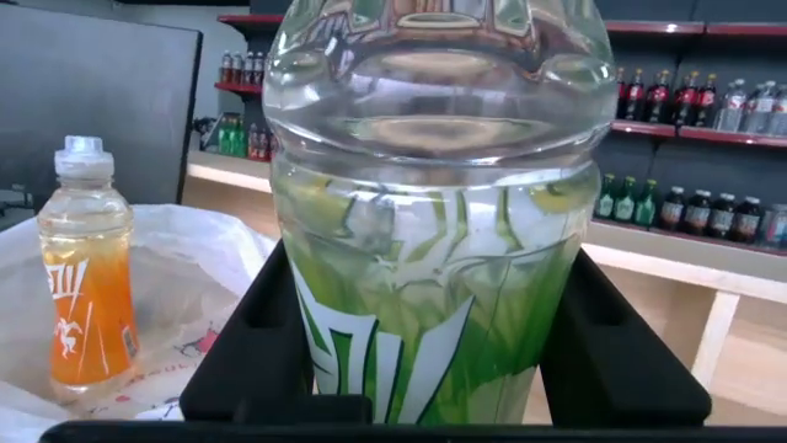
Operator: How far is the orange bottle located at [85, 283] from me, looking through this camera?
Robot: 13.8 in
